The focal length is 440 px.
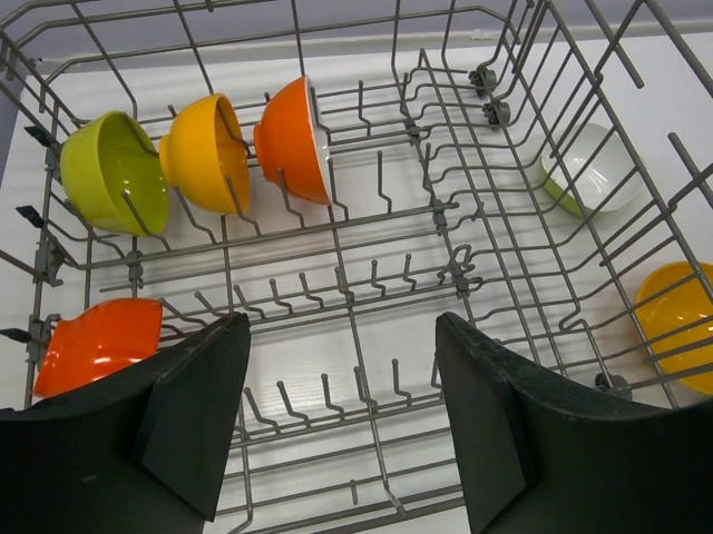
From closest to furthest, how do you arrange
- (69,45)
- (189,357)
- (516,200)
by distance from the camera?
(189,357)
(516,200)
(69,45)

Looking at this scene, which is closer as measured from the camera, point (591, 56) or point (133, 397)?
point (133, 397)

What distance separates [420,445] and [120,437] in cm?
34.2

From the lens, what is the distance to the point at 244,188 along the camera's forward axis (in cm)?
43.8

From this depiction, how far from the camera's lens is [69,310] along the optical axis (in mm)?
406

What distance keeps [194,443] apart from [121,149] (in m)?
0.385

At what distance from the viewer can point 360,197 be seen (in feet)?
1.515

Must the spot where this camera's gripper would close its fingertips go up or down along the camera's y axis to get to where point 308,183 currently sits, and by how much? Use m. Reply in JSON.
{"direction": "up", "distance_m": 0.092}

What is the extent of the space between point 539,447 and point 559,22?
0.420 metres

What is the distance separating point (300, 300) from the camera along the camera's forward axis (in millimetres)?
414

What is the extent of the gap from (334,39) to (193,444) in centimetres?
56.1

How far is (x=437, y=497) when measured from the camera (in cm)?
36.8

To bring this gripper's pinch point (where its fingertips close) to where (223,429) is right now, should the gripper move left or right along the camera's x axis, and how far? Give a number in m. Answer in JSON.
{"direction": "left", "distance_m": 0.032}

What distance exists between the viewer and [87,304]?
39.8cm

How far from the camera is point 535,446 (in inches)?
2.66

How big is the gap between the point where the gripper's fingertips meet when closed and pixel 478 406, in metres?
0.063

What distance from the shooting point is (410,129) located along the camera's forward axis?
0.482m

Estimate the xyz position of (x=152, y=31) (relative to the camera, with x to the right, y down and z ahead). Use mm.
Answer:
(-256, -298, 531)

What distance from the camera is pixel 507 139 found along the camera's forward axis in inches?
19.11

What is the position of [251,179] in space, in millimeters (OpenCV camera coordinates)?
(-115, -100, 463)

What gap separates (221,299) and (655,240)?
46.1 cm

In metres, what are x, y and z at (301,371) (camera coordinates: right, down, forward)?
(-0.053, 0.088, 0.393)

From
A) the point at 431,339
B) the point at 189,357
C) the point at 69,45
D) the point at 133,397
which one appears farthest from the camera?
the point at 69,45

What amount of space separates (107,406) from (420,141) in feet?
1.505

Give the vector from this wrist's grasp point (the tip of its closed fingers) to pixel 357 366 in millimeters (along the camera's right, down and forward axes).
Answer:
(3, 69, 246)

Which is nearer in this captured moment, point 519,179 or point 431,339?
point 431,339

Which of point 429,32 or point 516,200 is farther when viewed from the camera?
point 429,32
